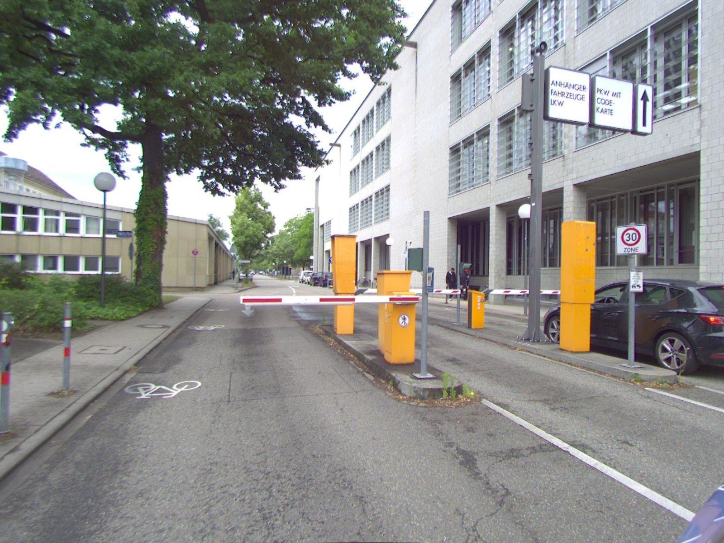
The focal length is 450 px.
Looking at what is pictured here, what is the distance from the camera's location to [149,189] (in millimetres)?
15773

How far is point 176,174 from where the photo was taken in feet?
70.7

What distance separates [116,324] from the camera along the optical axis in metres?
11.1

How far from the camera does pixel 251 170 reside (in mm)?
20925

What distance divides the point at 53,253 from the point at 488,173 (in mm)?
28768

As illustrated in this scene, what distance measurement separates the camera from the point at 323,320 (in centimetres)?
1182

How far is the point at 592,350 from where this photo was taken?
8.66m

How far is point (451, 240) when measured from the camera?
88.8 feet

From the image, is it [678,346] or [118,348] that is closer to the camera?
[678,346]

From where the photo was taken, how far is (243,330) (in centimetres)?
1108

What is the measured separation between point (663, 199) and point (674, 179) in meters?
2.79

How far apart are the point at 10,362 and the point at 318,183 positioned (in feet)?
245

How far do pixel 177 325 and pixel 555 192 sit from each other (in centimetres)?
1525

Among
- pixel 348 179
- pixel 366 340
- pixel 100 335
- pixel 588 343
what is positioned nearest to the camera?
pixel 588 343

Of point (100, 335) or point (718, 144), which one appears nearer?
point (100, 335)

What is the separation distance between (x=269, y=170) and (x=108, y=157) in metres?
6.55

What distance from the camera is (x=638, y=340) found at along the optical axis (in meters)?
7.25

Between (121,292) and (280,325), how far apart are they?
6023mm

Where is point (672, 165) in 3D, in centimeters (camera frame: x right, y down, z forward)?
(969, -318, 1378)

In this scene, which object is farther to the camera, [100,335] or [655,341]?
[100,335]

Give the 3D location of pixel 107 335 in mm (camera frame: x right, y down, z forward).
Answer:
(-5309, 1273, 9500)

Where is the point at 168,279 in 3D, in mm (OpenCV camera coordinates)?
(-13937, 537, 32685)

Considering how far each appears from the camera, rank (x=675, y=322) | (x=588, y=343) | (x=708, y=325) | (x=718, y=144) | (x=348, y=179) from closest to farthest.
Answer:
(x=708, y=325) < (x=675, y=322) < (x=588, y=343) < (x=718, y=144) < (x=348, y=179)
